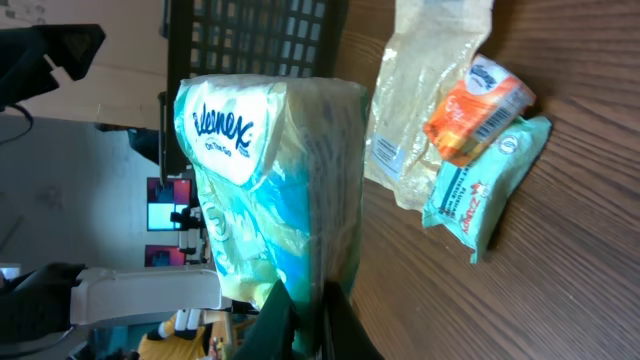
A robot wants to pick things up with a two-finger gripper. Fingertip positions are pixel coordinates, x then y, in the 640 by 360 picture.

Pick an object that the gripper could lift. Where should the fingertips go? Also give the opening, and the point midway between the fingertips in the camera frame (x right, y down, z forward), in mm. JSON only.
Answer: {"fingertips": [[448, 88], [503, 139]], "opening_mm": 73, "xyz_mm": [123, -53, 255]}

